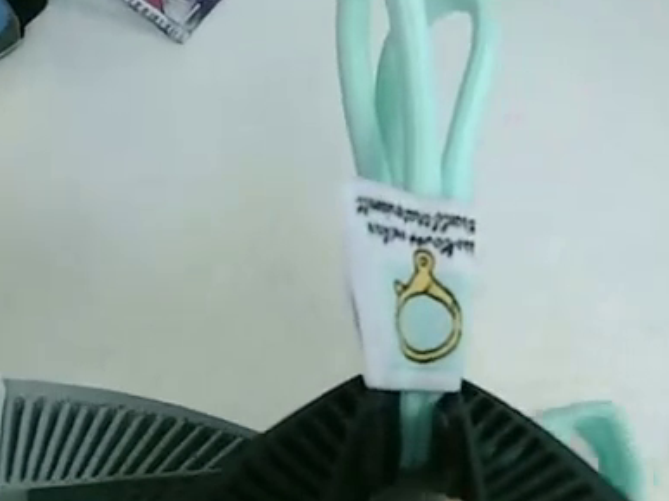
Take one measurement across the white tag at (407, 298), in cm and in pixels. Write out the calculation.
Real size ≈ 3.2 cm
Endpoints: (404, 390), (411, 196)
Apparent size = √((411 - 404)² + (390 - 196)²) = 194 px
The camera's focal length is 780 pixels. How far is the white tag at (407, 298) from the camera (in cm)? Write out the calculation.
Distance = focal length · real size / apparent size = 780 · 3.2 / 194 = 12.9 cm
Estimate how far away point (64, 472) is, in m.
0.154
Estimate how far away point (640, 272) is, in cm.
41.3
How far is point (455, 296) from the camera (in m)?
0.134
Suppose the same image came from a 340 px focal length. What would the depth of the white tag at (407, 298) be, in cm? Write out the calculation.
Distance = focal length · real size / apparent size = 340 · 3.2 / 194 = 5.6 cm
